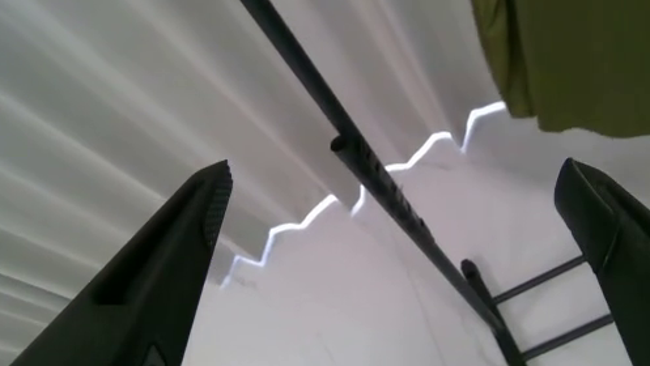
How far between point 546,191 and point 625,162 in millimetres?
204

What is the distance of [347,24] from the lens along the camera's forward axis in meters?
1.06

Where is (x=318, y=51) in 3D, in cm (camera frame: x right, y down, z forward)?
(-1.4, -33.7, 109.1)

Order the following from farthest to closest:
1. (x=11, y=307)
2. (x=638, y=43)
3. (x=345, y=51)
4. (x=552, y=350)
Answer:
(x=11, y=307) → (x=345, y=51) → (x=552, y=350) → (x=638, y=43)

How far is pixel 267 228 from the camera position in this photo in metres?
1.52

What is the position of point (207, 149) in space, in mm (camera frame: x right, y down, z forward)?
(-327, -93, 1219)

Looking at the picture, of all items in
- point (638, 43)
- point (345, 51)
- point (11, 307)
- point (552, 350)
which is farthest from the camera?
point (11, 307)

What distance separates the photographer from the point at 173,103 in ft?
3.62

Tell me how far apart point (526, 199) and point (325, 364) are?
72.4 centimetres

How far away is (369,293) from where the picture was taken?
1.23m

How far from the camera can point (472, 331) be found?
1008 mm

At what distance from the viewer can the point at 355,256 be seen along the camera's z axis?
1.33m

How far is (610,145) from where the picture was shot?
105.9 centimetres

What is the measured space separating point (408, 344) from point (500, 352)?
0.23 meters

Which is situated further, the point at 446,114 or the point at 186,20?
the point at 446,114

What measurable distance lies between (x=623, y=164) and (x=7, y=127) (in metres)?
1.50

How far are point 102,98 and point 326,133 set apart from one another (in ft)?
1.90

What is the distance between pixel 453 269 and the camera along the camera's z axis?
0.66m

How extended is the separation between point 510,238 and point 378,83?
1.832 feet

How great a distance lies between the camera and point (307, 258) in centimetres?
142.9

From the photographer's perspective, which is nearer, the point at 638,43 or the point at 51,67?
the point at 638,43

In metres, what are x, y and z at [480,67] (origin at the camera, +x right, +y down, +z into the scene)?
(0.448, -0.332, 1.179)

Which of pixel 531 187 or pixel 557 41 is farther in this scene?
pixel 531 187
